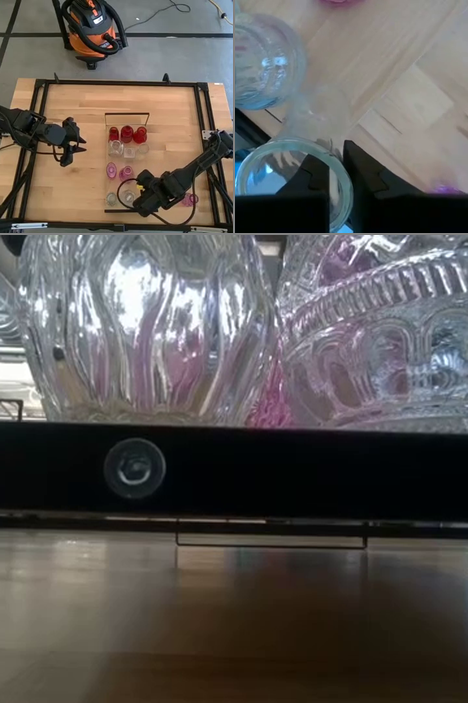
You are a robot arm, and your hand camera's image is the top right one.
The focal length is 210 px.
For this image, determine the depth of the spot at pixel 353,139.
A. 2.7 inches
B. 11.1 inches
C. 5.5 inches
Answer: B
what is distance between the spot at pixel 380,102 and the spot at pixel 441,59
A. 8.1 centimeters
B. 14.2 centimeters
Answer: A
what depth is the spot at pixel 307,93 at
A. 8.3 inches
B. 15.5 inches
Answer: A
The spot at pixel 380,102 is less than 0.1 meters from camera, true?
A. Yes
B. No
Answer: B
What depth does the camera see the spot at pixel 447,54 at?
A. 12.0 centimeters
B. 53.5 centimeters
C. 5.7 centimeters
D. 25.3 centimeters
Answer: D
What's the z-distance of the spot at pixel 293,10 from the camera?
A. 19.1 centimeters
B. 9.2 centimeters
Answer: A
